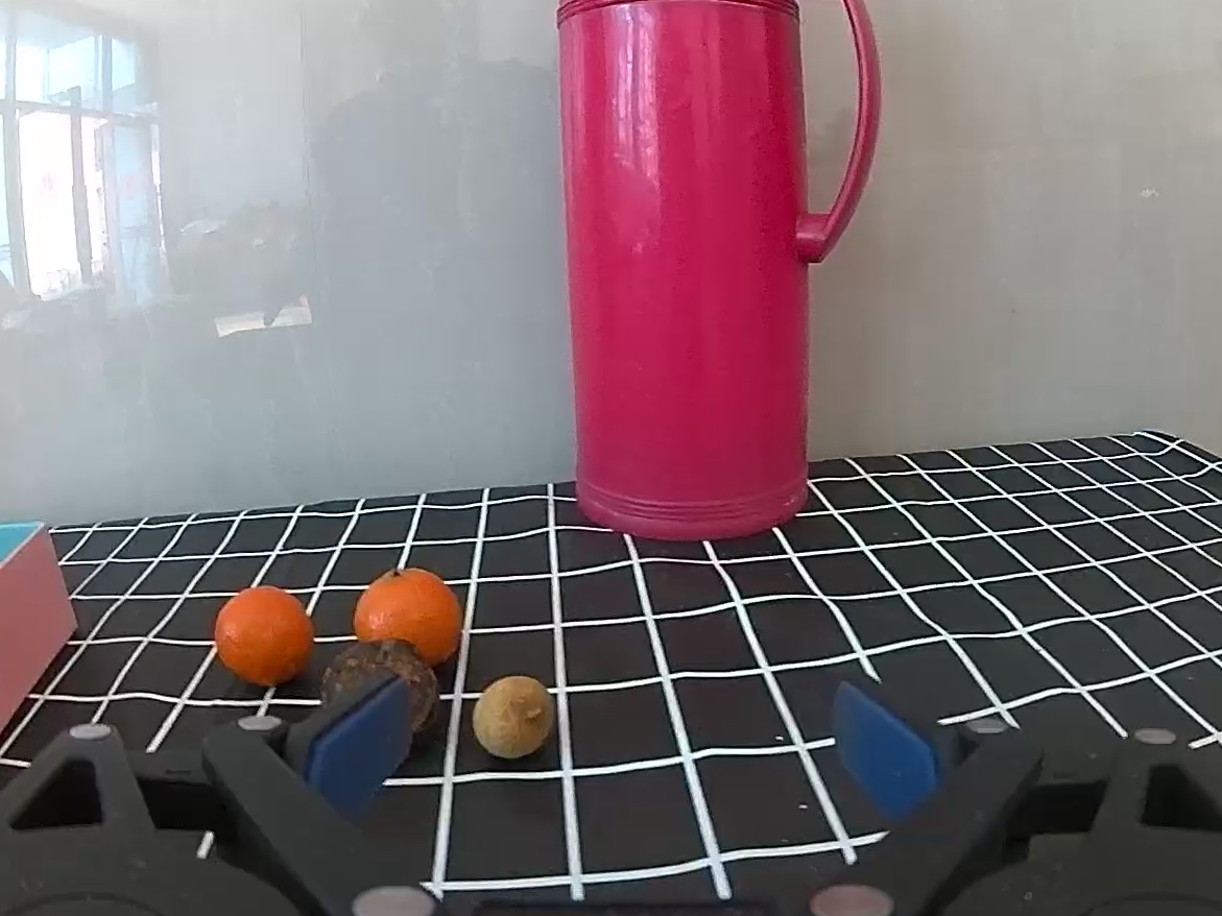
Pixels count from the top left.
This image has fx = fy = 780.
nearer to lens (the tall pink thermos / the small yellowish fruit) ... the small yellowish fruit
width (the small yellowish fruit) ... 26 mm
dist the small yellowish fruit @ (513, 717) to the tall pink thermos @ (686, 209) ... 243 mm
